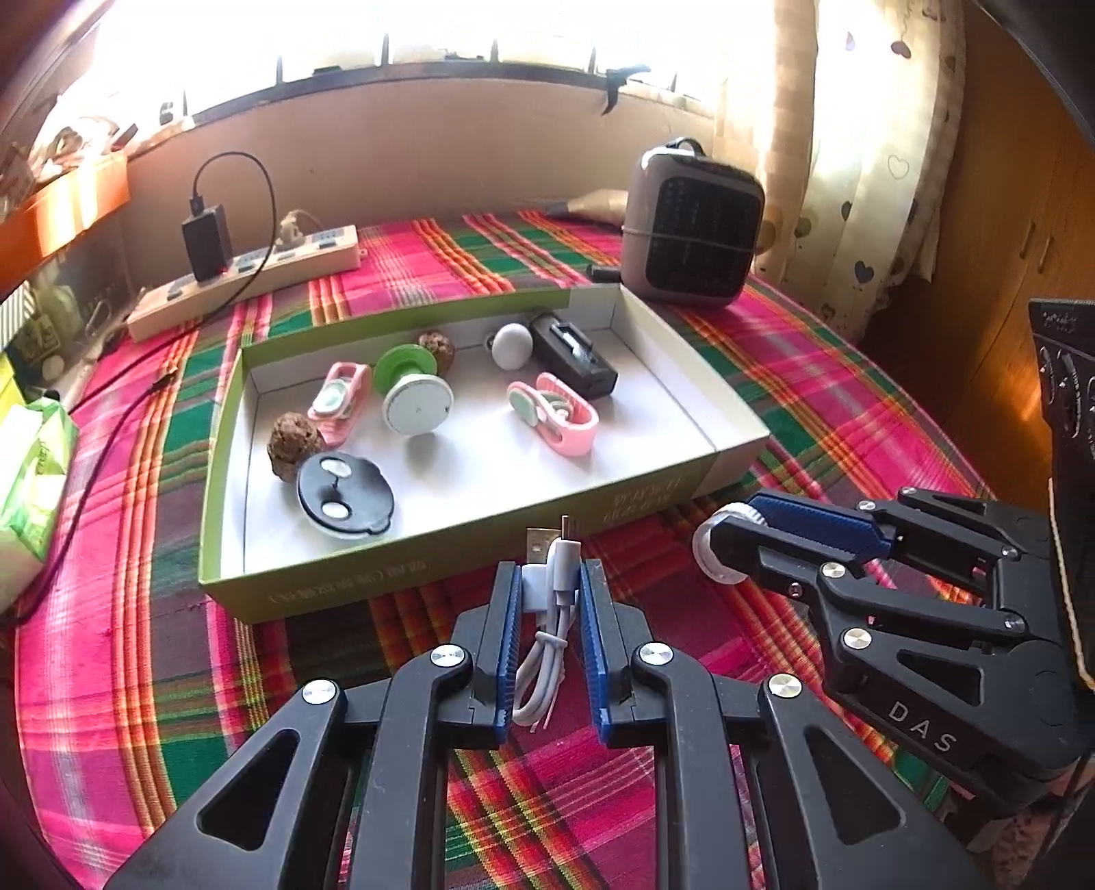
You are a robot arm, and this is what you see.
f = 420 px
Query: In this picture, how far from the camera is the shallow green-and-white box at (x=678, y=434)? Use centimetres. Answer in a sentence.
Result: The estimated depth of the shallow green-and-white box at (x=678, y=434) from the camera is 21.8 cm.
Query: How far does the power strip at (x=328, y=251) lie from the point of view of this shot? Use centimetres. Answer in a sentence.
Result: From where the picture was taken, the power strip at (x=328, y=251) is about 30.2 cm away.
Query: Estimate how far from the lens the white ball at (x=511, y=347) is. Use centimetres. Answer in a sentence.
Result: Relative to the camera, the white ball at (x=511, y=347) sits at a depth of 22.2 cm.
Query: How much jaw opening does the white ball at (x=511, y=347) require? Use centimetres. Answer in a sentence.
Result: Measured across, the white ball at (x=511, y=347) comes to 2.5 cm.
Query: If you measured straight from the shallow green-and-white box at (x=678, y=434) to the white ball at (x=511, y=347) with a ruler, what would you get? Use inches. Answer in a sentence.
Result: Measured in 3D, the distance from the shallow green-and-white box at (x=678, y=434) to the white ball at (x=511, y=347) is 4.0 in.
